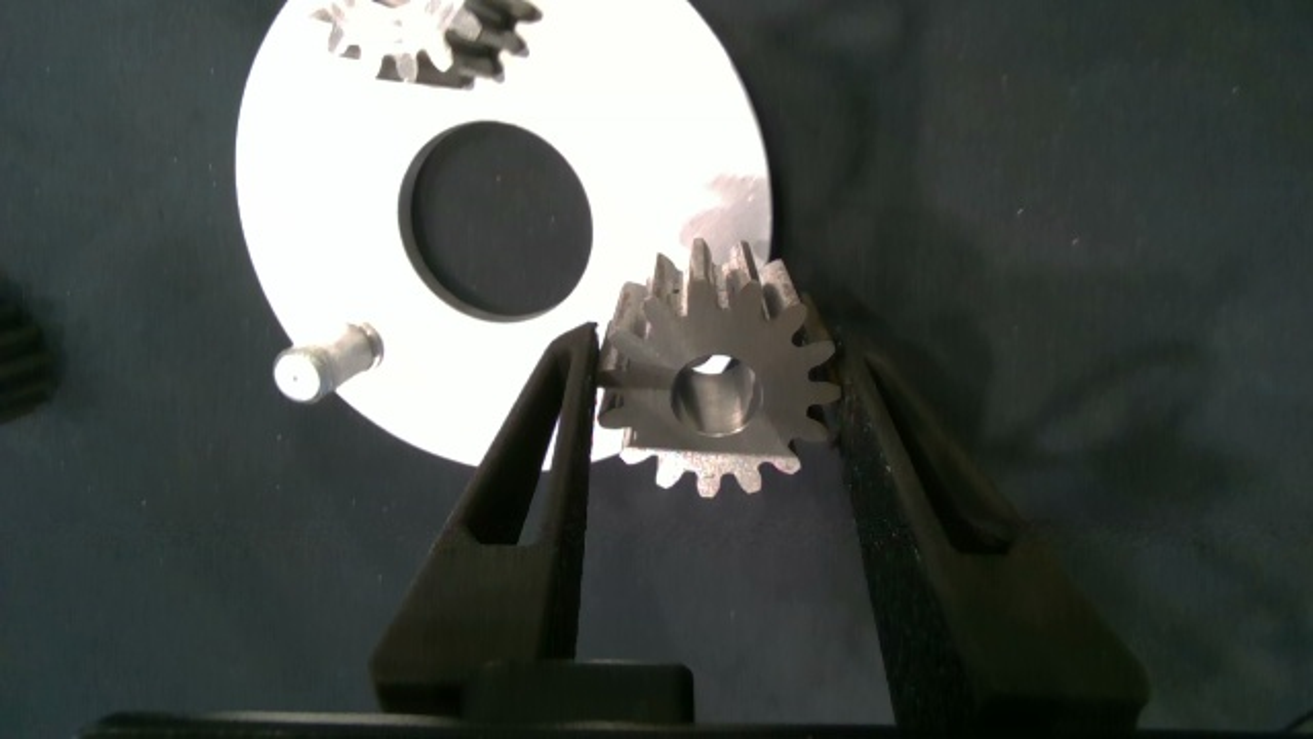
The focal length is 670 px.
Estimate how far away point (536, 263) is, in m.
0.175
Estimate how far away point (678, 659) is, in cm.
21.7
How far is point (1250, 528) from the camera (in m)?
0.183
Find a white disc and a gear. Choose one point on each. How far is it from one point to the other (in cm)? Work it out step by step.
White disc: at (626, 93), depth ≈ 15.5 cm
Gear: at (712, 393), depth ≈ 12.8 cm
Offset across the image ≈ 7.1 cm
Depth offset = 15.5 - 12.8 = 2.7 cm
Distance = √(offset across the image² + depth offset²) = √(7.1² + 2.7²) = 7.6 cm
